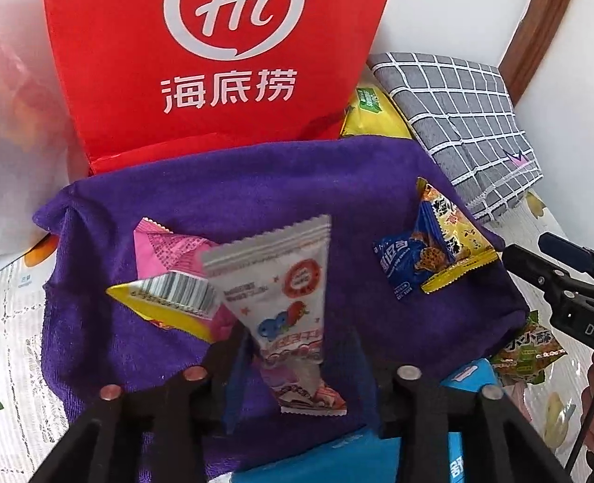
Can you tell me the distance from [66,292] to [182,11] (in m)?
0.174

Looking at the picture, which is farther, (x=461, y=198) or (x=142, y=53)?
(x=461, y=198)

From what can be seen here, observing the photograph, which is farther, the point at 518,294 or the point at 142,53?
the point at 518,294

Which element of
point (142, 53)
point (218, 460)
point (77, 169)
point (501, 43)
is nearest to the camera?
point (218, 460)

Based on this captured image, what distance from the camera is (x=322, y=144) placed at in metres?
0.240

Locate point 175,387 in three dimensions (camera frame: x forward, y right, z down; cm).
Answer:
(6.9, -3.4, 4.1)

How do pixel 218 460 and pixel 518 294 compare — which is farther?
pixel 518 294

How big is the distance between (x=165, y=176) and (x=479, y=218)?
29.3cm

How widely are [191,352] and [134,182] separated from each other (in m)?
0.131

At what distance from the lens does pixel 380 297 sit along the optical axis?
204 millimetres

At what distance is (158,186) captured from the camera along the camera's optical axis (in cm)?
20.1

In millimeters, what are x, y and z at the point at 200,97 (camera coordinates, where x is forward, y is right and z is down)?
(170, -66, -98)

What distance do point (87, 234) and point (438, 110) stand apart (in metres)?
0.378

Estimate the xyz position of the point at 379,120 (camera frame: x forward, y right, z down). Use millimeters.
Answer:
(272, 85, -125)

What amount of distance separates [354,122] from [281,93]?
0.344 ft

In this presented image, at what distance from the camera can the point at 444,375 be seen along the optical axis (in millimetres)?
141

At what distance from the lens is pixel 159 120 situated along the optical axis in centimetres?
17.1

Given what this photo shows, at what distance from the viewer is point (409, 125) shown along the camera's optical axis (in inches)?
10.73

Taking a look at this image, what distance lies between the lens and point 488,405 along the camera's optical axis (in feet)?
0.186

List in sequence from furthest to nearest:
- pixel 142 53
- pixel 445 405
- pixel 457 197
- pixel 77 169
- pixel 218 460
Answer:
pixel 457 197 → pixel 77 169 → pixel 142 53 → pixel 218 460 → pixel 445 405

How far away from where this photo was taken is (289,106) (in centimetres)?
20.5

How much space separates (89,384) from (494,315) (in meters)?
0.293

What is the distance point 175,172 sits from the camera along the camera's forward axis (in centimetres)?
20.2
